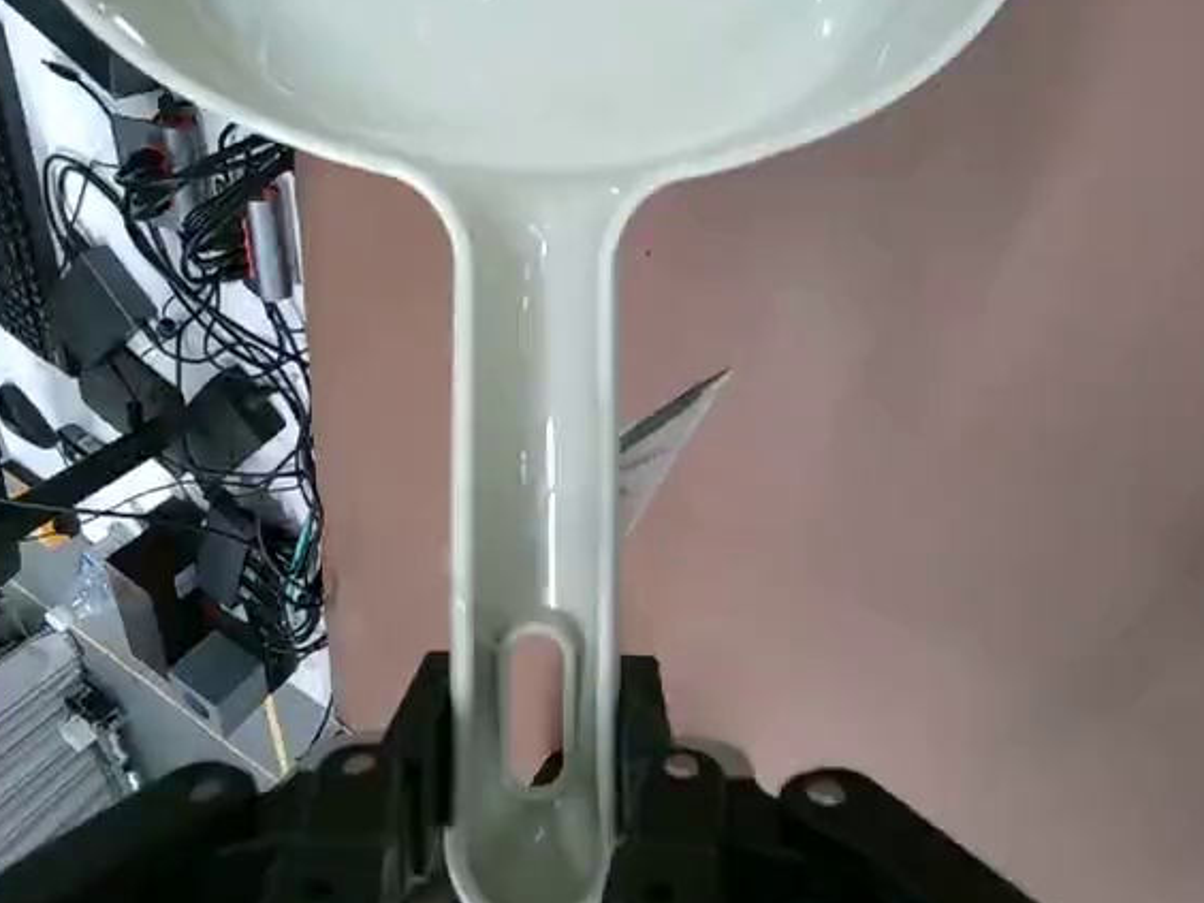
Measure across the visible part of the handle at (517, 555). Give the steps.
Real size ≈ 2.8 cm
Edges: (453, 555), (615, 555)
Size in the image = 615 − 453 = 162 px
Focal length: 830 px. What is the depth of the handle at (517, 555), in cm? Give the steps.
Depth = focal length × real size ÷ size in the image = 830 × 2.8 ÷ 162 = 14.3 cm
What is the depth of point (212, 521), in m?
0.97
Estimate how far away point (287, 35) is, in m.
0.19
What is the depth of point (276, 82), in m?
0.18
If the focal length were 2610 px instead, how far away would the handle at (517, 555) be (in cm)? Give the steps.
Depth = focal length × real size ÷ size in the image = 2610 × 2.8 ÷ 162 = 45.1 cm
